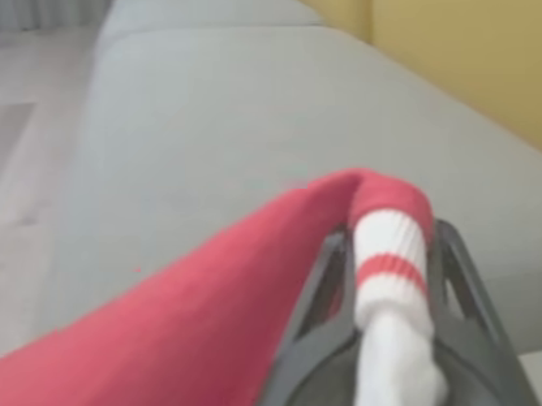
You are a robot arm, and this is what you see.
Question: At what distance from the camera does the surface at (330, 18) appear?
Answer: 1760 mm or so.

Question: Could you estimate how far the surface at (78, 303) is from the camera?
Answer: The surface at (78, 303) sits about 508 mm away.

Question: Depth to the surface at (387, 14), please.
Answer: It's 1376 mm away.

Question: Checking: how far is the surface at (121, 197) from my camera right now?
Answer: That's 642 mm.

